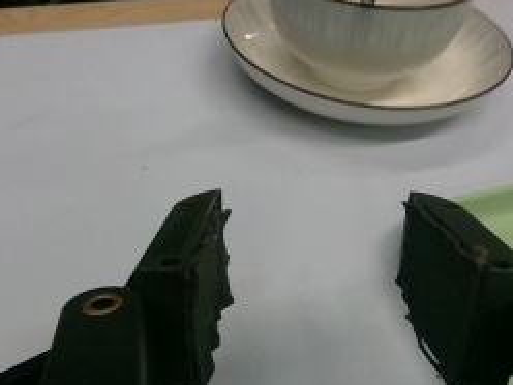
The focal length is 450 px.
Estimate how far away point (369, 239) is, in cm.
20.3
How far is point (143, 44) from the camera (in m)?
0.311
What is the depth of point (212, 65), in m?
0.298
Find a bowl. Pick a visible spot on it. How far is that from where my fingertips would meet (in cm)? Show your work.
Where the fingertips would meet: at (313, 239), depth: about 11.2 cm
Bowl: at (363, 42), depth: about 21.9 cm
Ahead = object depth - fingertip depth = 21.9 - 11.2 = 10.7 cm
Right of the fingertips: about 3.4 cm
Down from the fingertips: about -9.0 cm
Distance = sqrt(ahead^2 + right^2 + down^2) = sqrt(10.7^2 + 3.4^2 + (-9.0)^2) = 14.4 cm
